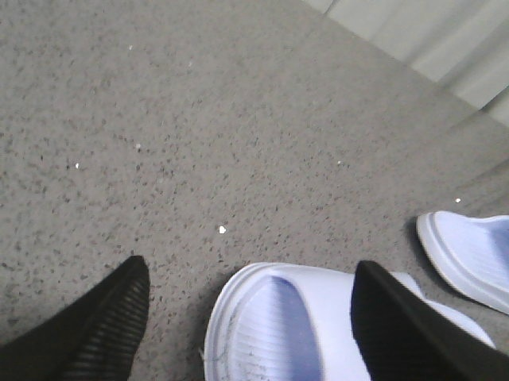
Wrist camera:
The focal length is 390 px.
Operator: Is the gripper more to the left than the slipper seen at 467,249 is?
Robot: yep
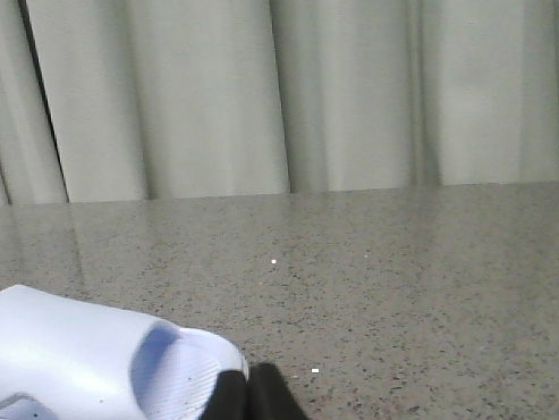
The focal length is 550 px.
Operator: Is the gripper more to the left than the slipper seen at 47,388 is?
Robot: nope
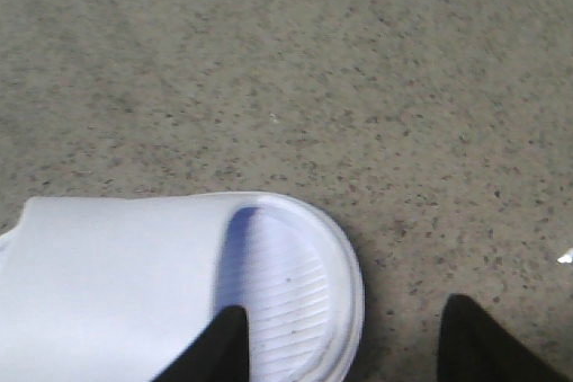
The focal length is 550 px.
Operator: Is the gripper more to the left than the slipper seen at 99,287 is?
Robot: nope
